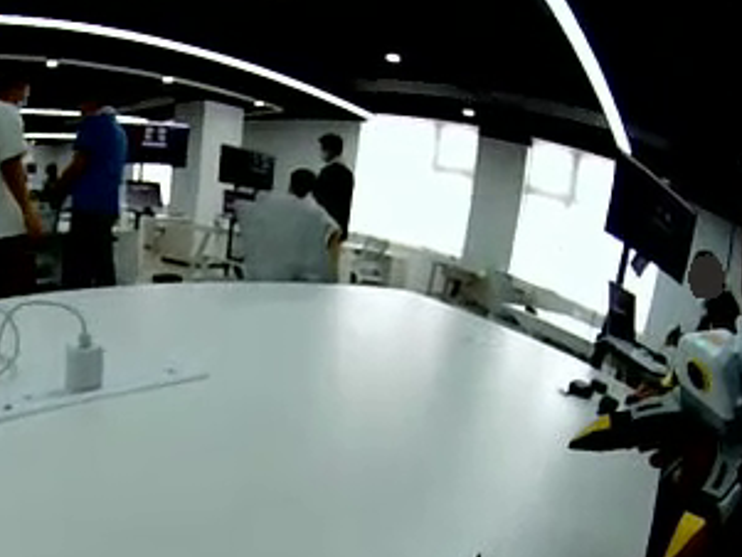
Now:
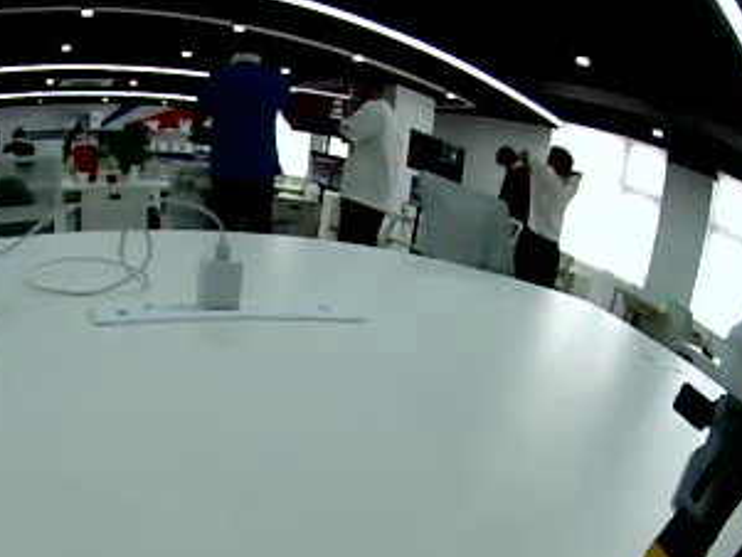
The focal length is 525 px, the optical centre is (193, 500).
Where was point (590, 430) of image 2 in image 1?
[413, 435]
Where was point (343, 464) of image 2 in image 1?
[226, 516]
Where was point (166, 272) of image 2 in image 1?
[34, 358]
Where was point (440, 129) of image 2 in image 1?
[249, 138]
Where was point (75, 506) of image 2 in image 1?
out of view
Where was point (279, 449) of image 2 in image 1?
[177, 514]
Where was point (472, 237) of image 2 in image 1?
[288, 241]
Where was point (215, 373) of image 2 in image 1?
[107, 455]
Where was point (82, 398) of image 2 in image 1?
[13, 497]
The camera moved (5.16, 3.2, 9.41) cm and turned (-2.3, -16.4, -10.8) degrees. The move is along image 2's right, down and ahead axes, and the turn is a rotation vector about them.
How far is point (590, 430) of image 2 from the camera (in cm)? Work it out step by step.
Match in image 1: (413, 435)
Lens distortion: too large to triangulate
Depth by eye ≈ 38.2 cm
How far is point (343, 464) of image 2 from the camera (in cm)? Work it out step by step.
Match in image 1: (226, 516)
Lens distortion: small
Corrected for the turn = (226, 516) rotated by (2.3, 16.4, 10.8) degrees = (381, 516)
Shift in y = 516 - 464 = 52 px
Pixels from centre = 516 - 500 = 16 px
Depth = (focal length * move down - pixels from centre * move ahead) / shift = (525 * 3.2 - 16 * 9.41) / 52 = (1680 - 150.56) / 52 = 1529.44 / 52 = 29.4 cm
